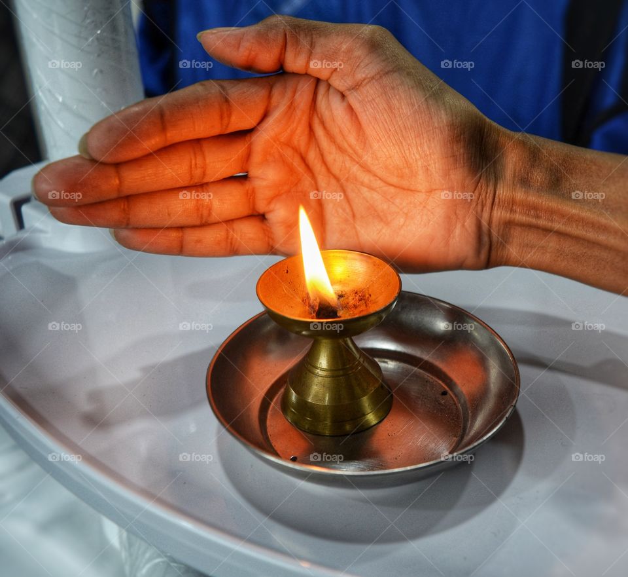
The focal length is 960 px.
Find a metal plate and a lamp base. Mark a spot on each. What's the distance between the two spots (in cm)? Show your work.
Metal plate: at (416, 370), depth ≈ 38.0 cm
Lamp base: at (336, 390), depth ≈ 34.8 cm
Offset across the image ≈ 3.3 cm
Depth offset = 38.0 - 34.8 = 3.2 cm
Distance = sqrt(offset across the image^2 + depth offset^2) = sqrt(3.3^2 + 3.2^2) = 4.6 cm
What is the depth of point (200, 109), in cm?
39.8
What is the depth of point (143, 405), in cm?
38.0
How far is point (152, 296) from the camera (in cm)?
45.2
